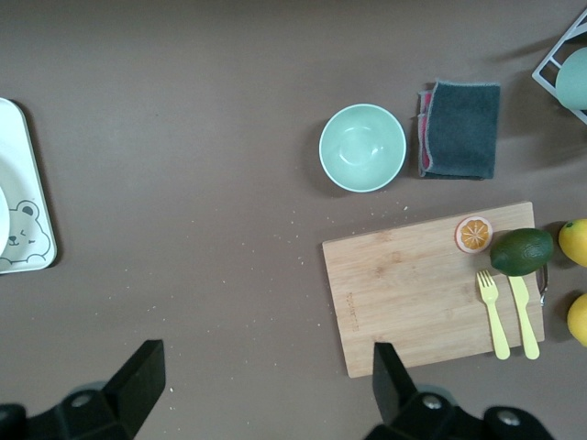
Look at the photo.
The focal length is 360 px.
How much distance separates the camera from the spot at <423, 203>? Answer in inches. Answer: Approx. 21.9in
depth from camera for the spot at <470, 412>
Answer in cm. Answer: Approx. 61.8cm
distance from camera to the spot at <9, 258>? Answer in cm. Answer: Approx. 57.2cm
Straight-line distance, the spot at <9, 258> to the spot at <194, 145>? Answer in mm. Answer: Approx. 359mm
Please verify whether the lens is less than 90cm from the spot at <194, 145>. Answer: Yes
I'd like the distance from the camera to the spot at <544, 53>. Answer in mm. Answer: Approx. 518mm
